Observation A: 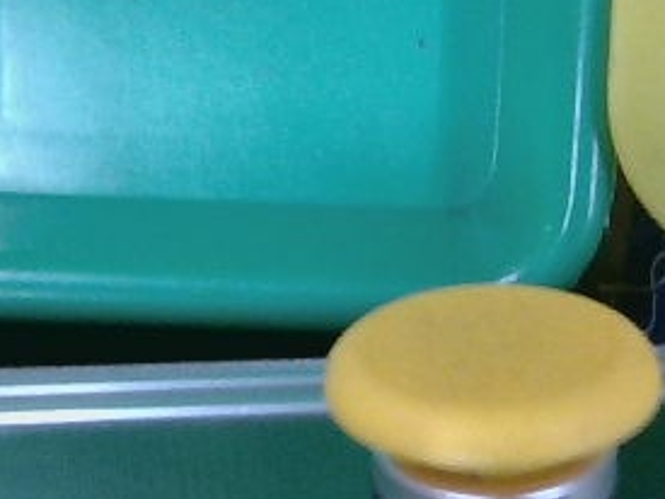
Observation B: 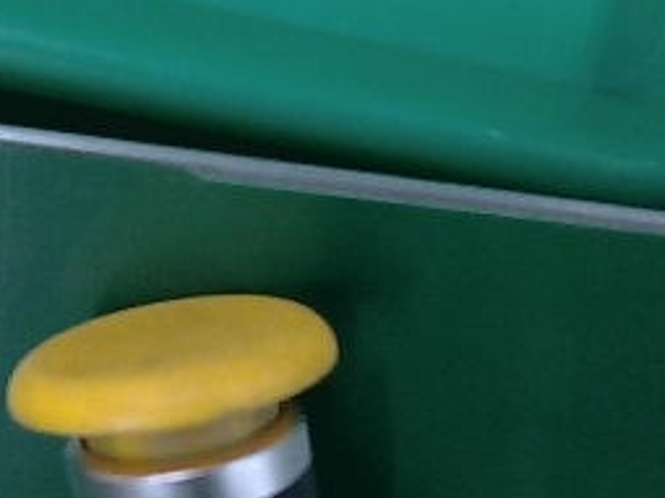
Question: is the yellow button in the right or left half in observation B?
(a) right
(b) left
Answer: (b) left

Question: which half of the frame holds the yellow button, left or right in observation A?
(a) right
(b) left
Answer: (a) right

